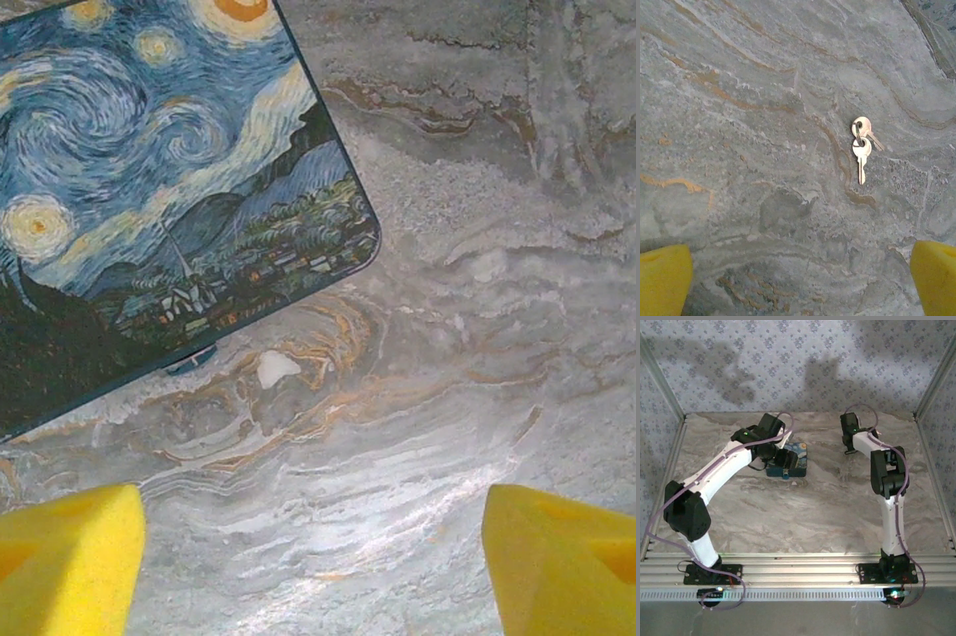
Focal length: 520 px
<question>Distance, the rectangular tin at pixel 102,199 to the surface at 106,524? Answer in centimetres. Number only.</question>
<answer>13.0</answer>
<question>From this vantage point, how far off is the rectangular tin at pixel 102,199? Answer in centimetres. Number only.</question>
<answer>17.8</answer>
<question>The surface at 566,426 and the surface at 494,509: distance? Answer in centimetres. Number only.</question>
<answer>24.4</answer>
